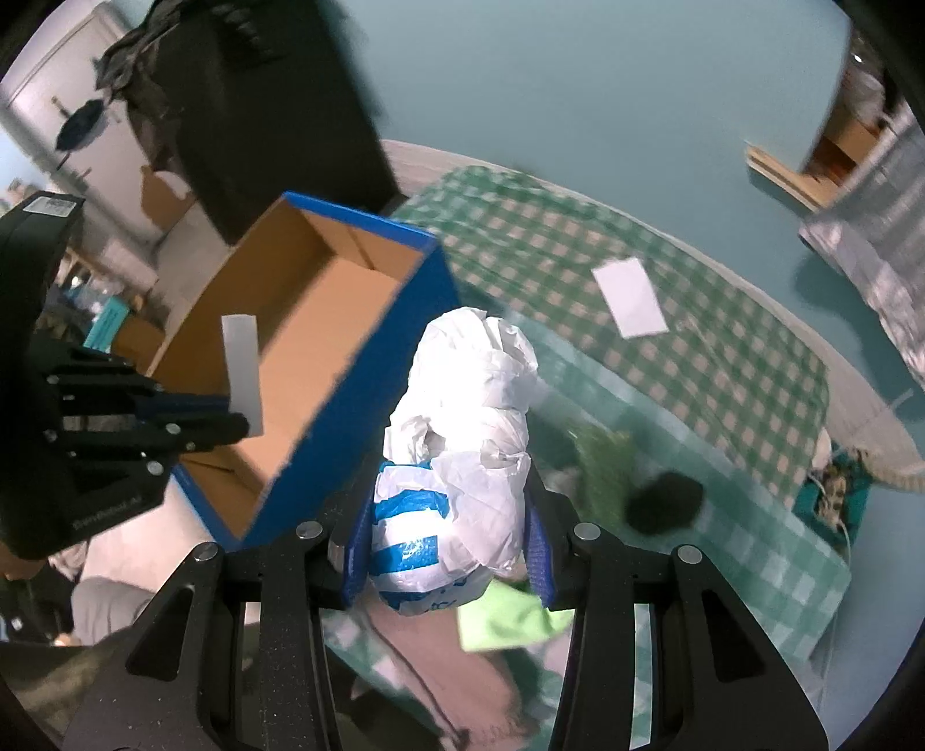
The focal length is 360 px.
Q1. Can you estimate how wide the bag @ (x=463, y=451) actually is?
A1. 0.045 m

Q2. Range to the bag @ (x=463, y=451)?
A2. 0.099 m

